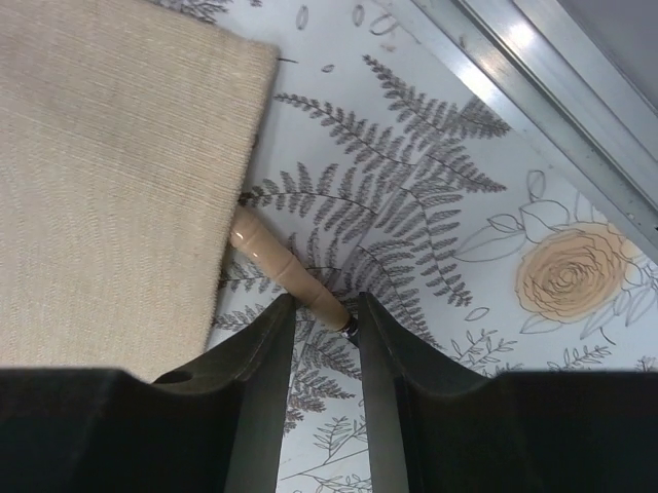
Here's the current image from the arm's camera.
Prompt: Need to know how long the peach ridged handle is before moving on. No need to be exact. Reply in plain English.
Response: That's around 57 millimeters.

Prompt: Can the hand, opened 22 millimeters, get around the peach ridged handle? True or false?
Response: True

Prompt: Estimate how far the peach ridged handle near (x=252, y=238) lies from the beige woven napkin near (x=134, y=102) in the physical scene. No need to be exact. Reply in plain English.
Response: 55 millimeters

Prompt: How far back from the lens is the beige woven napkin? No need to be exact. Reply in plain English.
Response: It's 122 millimeters away.

